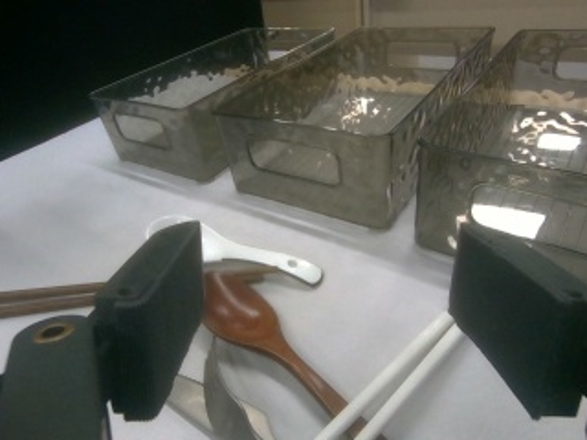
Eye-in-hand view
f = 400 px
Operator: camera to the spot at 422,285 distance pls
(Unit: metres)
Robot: 0.246 m.
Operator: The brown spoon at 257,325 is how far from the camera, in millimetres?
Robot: 220 mm.
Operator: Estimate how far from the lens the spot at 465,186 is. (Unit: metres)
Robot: 0.222 m.
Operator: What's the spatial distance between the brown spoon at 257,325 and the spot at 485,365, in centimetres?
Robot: 11.8 cm.
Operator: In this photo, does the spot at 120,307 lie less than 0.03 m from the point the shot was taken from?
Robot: No.
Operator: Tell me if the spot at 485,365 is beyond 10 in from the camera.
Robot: No.
